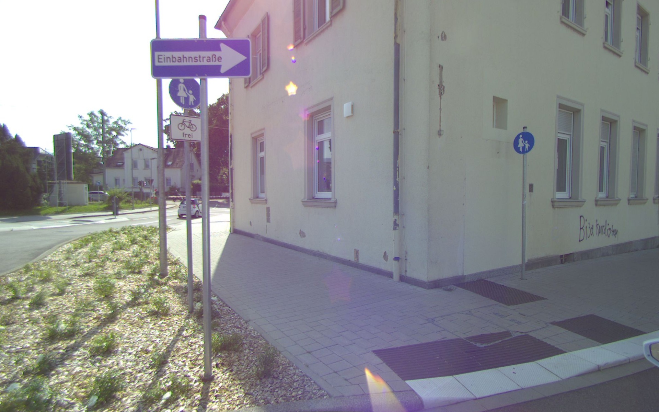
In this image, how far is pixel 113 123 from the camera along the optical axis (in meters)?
72.6

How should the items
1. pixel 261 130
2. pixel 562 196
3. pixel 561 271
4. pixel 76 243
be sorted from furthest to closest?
pixel 261 130 → pixel 76 243 → pixel 562 196 → pixel 561 271

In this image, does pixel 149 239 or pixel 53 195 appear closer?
pixel 149 239

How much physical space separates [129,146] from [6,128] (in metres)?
34.5

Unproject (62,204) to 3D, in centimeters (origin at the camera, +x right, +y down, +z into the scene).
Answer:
(-2476, -33, 3107)

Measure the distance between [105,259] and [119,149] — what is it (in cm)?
7238

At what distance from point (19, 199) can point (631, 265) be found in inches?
1492

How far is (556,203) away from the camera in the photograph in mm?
8027

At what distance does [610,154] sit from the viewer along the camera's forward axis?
32.5 ft

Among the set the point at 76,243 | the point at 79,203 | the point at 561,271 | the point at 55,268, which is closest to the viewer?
the point at 55,268

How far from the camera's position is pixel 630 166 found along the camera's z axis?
1127cm

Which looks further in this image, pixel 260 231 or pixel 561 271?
pixel 260 231

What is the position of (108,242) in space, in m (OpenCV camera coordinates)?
(-7.17, 1.04, 10.86)

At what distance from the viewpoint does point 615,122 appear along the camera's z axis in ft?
32.3

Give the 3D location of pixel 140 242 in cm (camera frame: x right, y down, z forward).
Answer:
(-597, 102, 1055)

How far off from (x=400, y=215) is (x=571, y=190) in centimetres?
553

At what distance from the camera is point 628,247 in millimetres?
10841

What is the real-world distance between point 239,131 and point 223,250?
18.4ft

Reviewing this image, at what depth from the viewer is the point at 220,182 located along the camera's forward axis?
76.0 meters

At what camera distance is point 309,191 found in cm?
904

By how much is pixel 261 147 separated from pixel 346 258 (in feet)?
22.2

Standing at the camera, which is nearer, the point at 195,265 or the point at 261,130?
the point at 195,265

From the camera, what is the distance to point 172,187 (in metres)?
60.1
